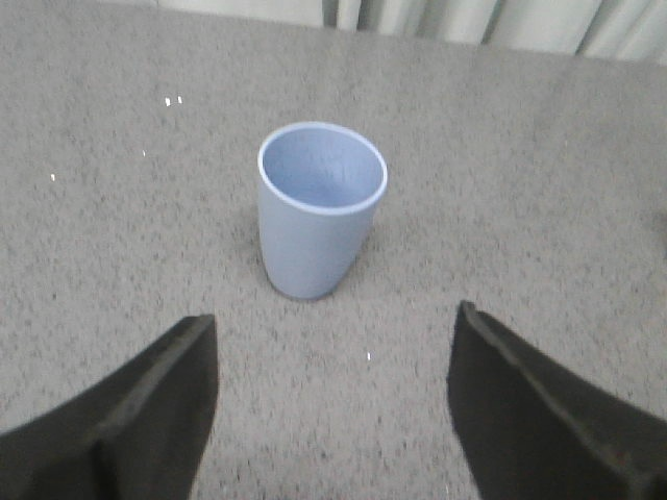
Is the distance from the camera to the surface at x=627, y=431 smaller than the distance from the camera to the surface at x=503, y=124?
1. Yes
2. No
1
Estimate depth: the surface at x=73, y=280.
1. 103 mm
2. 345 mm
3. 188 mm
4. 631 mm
2
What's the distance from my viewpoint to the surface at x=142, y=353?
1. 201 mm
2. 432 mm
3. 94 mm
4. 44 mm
3
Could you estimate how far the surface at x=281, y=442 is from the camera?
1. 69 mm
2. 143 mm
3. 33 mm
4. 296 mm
4
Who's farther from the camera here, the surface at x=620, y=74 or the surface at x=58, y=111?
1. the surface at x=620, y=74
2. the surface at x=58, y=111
1
